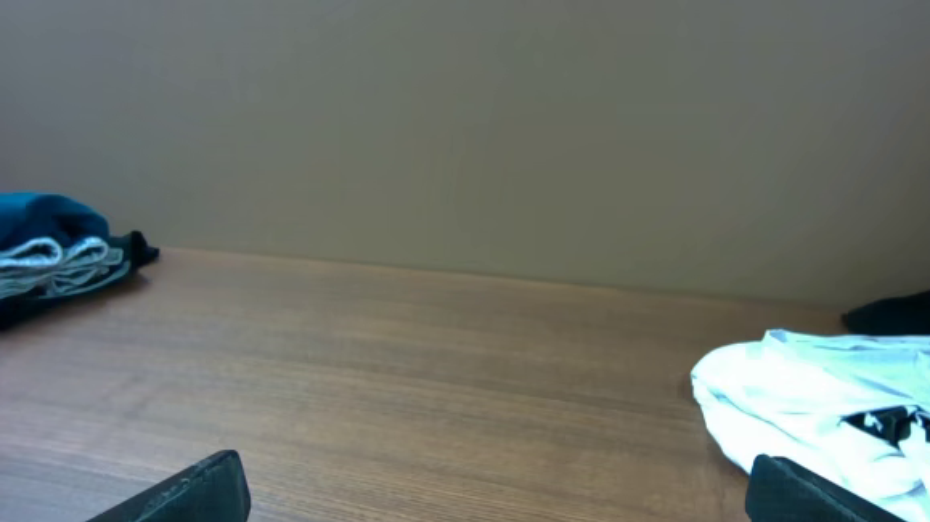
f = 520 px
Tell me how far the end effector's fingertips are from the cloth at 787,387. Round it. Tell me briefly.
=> 0.40 metres, roughly.
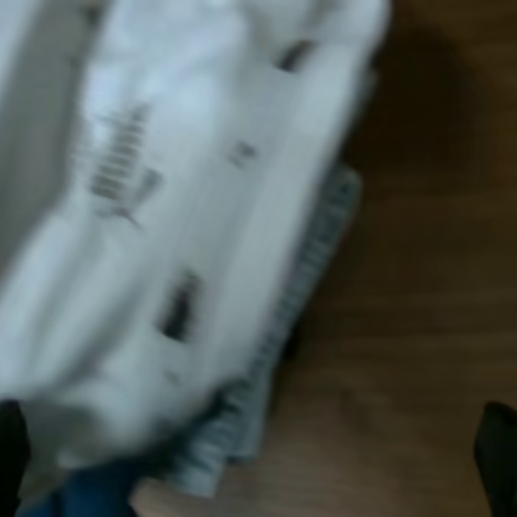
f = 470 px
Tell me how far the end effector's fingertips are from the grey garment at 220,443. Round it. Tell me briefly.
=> 0.07 metres, roughly.
